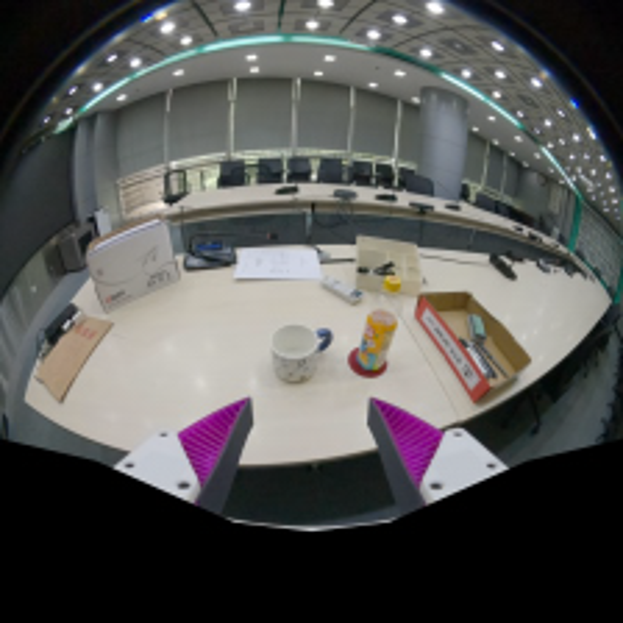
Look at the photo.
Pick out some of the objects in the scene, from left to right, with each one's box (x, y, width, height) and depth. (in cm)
- white box: [86, 217, 95, 95], 60.8 cm
- black office chair: [217, 161, 31, 28], 383.8 cm
- white paper sheet: [234, 248, 89, 33], 85.1 cm
- white mug: [273, 325, 61, 56], 53.3 cm
- black office chair: [286, 156, 26, 28], 437.2 cm
- black office chair: [317, 159, 28, 25], 408.6 cm
- white remote control: [320, 275, 42, 28], 70.3 cm
- red round coaster: [348, 348, 39, 30], 52.1 cm
- black office chair: [350, 161, 23, 25], 468.1 cm
- black office chair: [375, 164, 20, 25], 505.7 cm
- yellow plastic cap: [384, 275, 16, 17], 38.7 cm
- black office chair: [403, 170, 31, 27], 298.7 cm
- red cardboard box: [414, 292, 117, 108], 66.9 cm
- black office chair: [473, 192, 22, 22], 307.3 cm

